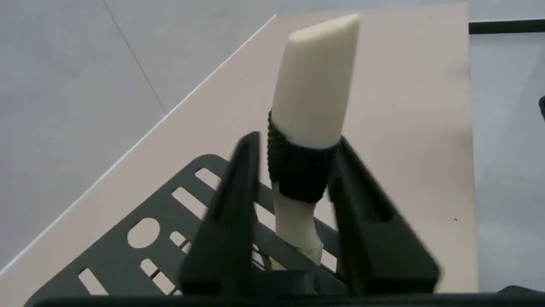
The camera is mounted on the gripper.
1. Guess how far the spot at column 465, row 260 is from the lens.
Approx. 29.5 cm
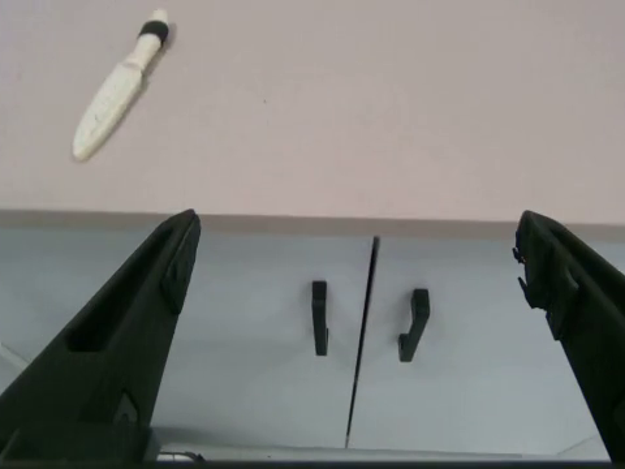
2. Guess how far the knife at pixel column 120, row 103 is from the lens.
Approx. 29.4 cm
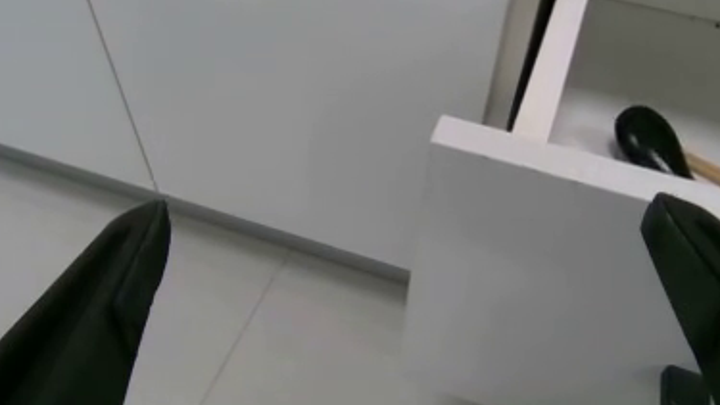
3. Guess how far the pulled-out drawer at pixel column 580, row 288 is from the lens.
Approx. 27.4 cm
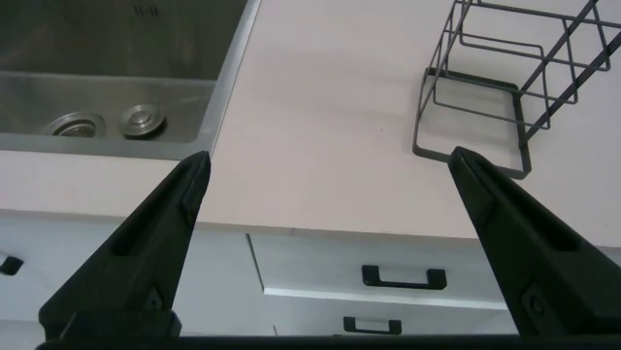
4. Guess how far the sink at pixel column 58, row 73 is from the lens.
Approx. 66.4 cm
